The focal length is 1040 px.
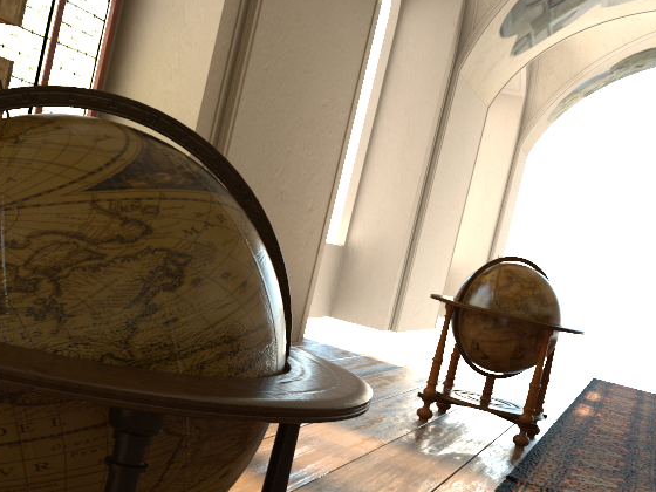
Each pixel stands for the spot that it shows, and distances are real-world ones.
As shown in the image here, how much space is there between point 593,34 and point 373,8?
11616 mm

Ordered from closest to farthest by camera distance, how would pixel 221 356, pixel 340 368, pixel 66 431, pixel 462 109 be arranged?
pixel 66 431
pixel 221 356
pixel 340 368
pixel 462 109

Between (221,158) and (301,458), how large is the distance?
3895mm

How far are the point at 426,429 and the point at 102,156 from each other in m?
6.27

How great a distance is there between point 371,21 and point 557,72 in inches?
481

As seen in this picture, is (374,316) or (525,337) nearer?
(525,337)

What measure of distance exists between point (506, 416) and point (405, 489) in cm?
254

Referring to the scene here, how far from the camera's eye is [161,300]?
1743mm

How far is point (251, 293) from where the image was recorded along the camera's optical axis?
6.27ft

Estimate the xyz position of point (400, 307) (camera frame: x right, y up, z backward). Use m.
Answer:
(1.14, -0.97, -16.35)

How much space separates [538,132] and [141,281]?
77.7ft

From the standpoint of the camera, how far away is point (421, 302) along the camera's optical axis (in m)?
17.7

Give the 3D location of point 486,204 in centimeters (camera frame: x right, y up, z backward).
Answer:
(358, 93, -2352)

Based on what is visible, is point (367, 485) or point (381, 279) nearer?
point (367, 485)

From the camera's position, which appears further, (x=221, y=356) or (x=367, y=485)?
(x=367, y=485)

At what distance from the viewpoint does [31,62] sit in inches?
303

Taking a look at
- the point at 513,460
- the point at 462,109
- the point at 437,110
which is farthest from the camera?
the point at 462,109

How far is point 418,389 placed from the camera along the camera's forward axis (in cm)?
1005

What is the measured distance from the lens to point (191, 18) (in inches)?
336

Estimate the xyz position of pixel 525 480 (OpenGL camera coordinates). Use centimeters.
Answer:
(125, -148, -650)

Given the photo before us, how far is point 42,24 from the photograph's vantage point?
25.4ft

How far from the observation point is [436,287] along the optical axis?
18.6 metres

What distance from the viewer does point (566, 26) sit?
1888 cm
